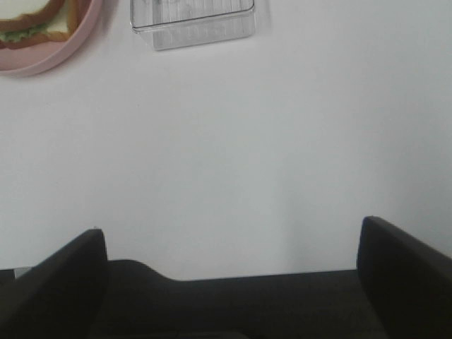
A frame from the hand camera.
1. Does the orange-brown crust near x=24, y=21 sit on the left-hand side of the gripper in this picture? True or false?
true
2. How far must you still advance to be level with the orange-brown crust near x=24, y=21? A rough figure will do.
33 centimetres
